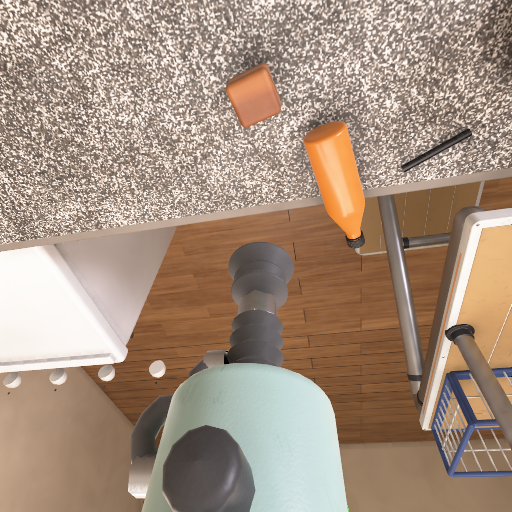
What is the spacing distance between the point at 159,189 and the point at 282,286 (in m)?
0.499

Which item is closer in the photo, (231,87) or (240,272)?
(240,272)

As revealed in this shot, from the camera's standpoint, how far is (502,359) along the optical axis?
2.282 feet

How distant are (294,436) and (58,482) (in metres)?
2.935

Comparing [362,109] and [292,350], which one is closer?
[362,109]

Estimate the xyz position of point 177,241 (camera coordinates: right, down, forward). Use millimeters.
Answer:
(-421, -78, 1751)

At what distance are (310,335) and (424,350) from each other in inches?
31.36

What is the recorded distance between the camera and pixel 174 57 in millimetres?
438

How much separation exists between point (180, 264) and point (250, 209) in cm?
134.6

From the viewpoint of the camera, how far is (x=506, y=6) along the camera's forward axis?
15.37 inches

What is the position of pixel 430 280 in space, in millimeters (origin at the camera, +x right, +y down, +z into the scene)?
(984, 138, 1843)

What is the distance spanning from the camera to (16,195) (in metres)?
0.581

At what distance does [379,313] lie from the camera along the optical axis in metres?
2.028

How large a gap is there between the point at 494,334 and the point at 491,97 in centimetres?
44.8

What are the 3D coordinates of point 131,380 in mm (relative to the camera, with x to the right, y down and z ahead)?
(-1004, 1004, 2636)

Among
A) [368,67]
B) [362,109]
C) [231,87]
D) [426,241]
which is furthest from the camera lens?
[426,241]

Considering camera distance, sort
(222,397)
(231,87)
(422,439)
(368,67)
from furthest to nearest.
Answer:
(422,439), (368,67), (231,87), (222,397)

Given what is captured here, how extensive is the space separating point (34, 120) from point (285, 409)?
60.2 centimetres

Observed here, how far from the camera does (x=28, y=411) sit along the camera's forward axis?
204.7 centimetres

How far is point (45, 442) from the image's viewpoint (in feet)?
7.026

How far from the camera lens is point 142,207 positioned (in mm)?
585

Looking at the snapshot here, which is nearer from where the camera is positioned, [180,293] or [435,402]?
[435,402]

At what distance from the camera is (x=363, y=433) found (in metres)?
3.032
